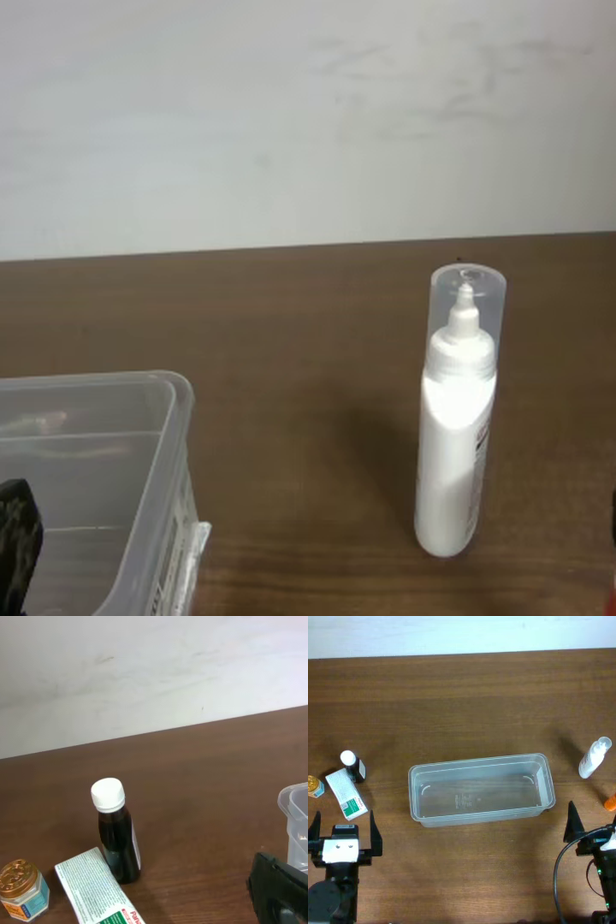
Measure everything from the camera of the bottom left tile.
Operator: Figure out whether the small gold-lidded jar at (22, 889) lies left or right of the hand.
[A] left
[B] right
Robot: A
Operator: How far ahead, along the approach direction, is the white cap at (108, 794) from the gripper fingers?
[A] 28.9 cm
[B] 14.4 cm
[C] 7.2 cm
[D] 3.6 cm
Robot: B
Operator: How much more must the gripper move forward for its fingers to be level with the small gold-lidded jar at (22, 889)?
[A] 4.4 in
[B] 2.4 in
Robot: A
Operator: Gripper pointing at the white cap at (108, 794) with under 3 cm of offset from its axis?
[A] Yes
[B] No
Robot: B
